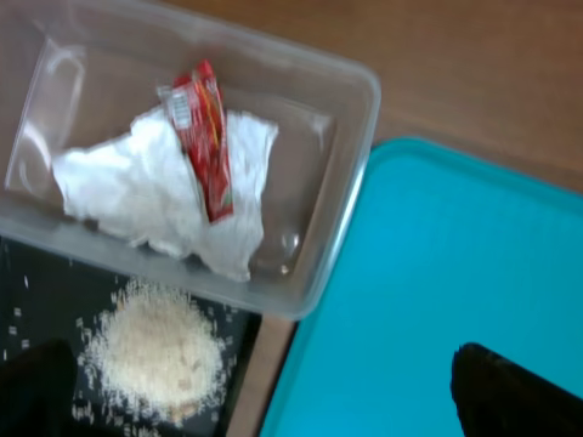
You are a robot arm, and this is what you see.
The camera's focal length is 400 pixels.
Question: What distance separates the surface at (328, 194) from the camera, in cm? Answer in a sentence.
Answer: The surface at (328, 194) lies at roughly 35.1 cm from the camera.

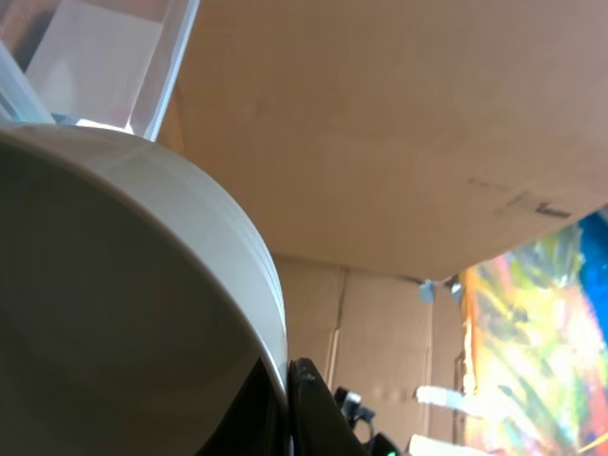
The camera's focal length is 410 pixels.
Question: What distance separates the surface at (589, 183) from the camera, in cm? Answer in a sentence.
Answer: The surface at (589, 183) lies at roughly 70.4 cm from the camera.

